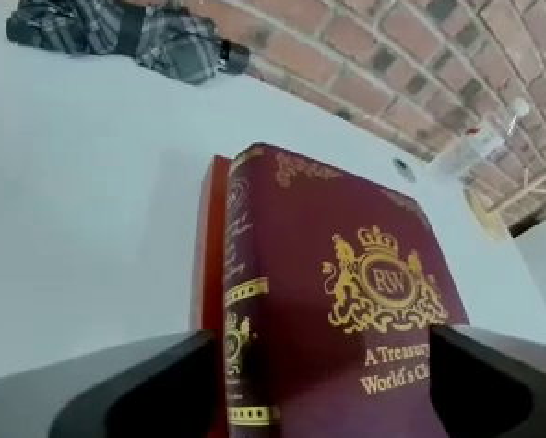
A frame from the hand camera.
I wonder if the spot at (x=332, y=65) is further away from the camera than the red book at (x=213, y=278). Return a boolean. True
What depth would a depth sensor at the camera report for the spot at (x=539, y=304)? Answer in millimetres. 476 millimetres.
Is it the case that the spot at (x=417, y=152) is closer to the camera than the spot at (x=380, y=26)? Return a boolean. False
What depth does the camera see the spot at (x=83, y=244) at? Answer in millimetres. 162 millimetres.
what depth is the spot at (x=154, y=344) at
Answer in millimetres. 92 millimetres.
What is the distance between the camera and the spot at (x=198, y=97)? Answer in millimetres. 283 millimetres.
